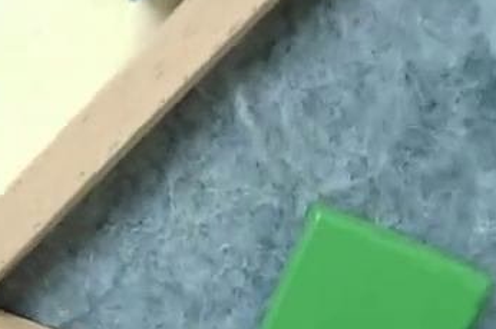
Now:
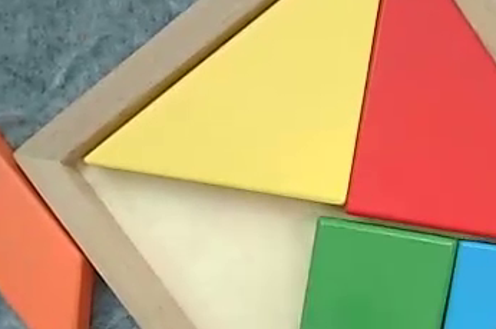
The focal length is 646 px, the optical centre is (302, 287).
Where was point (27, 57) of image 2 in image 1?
out of view
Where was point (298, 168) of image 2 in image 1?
out of view
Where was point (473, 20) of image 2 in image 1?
out of view
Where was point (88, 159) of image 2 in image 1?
out of view
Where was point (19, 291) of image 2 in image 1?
out of view
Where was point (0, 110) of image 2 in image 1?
out of view
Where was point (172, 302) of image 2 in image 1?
out of view
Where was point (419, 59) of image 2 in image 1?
out of view
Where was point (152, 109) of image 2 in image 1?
out of view
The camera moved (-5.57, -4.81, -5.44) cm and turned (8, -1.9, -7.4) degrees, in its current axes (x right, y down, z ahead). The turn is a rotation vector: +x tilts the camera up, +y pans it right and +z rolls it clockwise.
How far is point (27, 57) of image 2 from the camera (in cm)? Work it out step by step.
Same point in image 1: out of view, so can't triangulate
Depth by eye ≈ 17.4 cm
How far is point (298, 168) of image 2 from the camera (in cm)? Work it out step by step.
Same point in image 1: out of view, so can't triangulate
Depth by eye ≈ 16.0 cm
